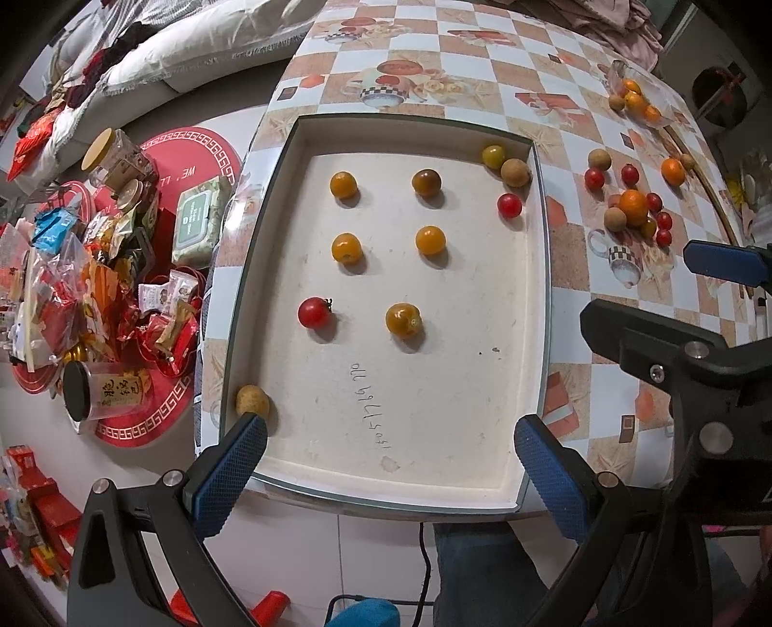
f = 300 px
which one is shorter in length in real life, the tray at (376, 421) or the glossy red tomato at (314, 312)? the glossy red tomato
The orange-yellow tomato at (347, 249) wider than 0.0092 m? yep
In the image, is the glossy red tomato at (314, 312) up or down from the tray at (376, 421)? up
